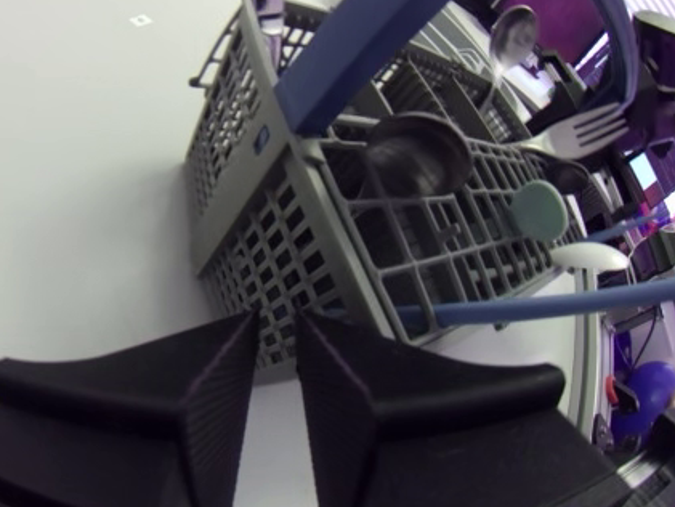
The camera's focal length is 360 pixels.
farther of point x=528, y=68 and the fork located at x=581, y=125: Point x=528, y=68
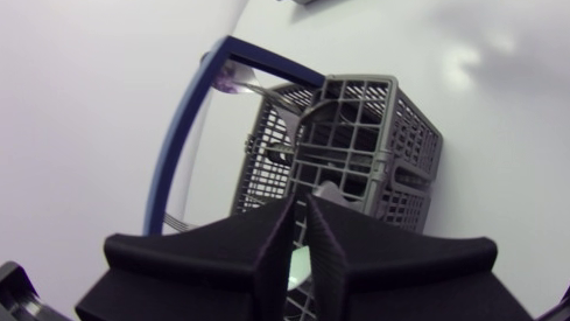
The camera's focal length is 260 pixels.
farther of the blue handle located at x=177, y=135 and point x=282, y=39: Point x=282, y=39
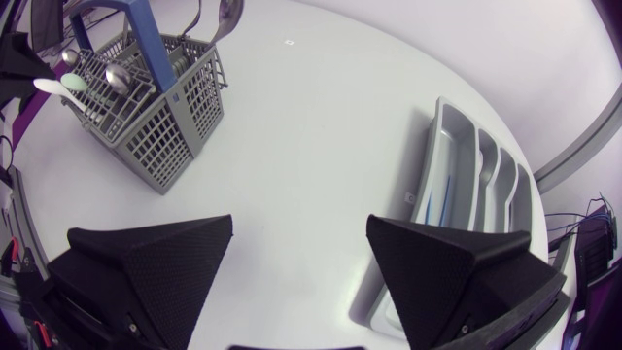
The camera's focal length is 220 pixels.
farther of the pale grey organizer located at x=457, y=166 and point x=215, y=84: The pale grey organizer located at x=457, y=166
